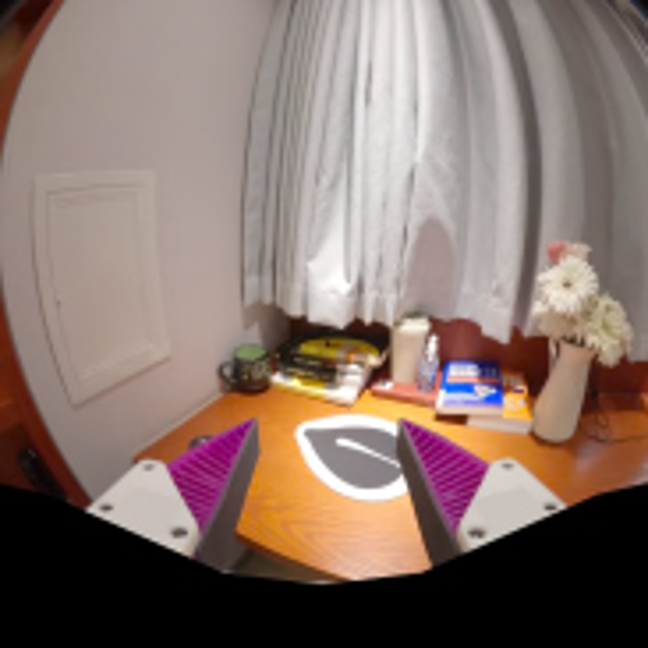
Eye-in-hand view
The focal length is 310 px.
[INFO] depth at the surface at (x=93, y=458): 15.3 in
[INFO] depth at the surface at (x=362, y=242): 23.1 in
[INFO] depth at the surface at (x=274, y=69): 22.7 in
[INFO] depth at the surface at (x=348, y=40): 18.3 in
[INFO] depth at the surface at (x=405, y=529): 14.7 in
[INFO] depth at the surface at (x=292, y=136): 23.7 in
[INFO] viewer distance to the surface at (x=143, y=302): 18.9 in
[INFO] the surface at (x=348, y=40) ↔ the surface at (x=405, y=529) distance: 37.1 in
